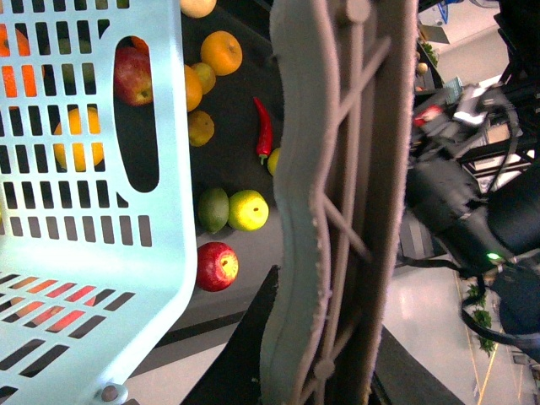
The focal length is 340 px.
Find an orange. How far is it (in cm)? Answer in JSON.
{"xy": [220, 50], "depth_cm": 60.9}
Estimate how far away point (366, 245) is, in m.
0.067
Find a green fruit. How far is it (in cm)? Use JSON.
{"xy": [213, 210], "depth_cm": 53.8}
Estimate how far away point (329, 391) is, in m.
0.067
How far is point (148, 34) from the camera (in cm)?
20.0
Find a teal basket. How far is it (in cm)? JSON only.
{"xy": [98, 253], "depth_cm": 24.7}
